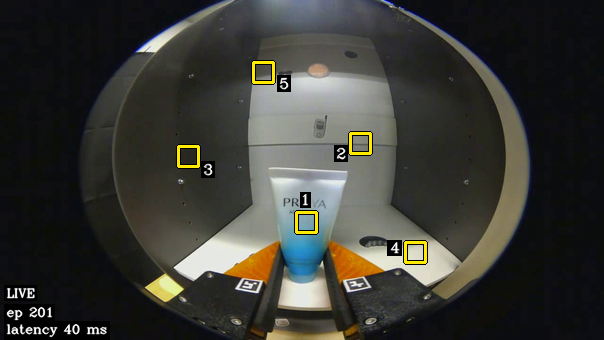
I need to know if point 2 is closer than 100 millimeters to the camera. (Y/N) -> N
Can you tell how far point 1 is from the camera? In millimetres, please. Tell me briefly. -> Along the camera's viewing axis, point 1 is 94 millimeters out.
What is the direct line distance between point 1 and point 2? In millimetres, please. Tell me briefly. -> The 3D distance between point 1 and point 2 comes to 259 millimeters.
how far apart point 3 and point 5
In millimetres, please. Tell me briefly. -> As the crow flies, point 3 to point 5 is 312 millimeters.
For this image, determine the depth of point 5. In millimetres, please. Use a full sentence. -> As far as I can tell, point 5 is 297 millimeters from the camera.
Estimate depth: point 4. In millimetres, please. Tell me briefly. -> Along the camera's viewing axis, point 4 is 145 millimeters out.
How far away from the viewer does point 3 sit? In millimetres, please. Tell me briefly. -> The camera sees point 3 at a depth of 152 millimeters.
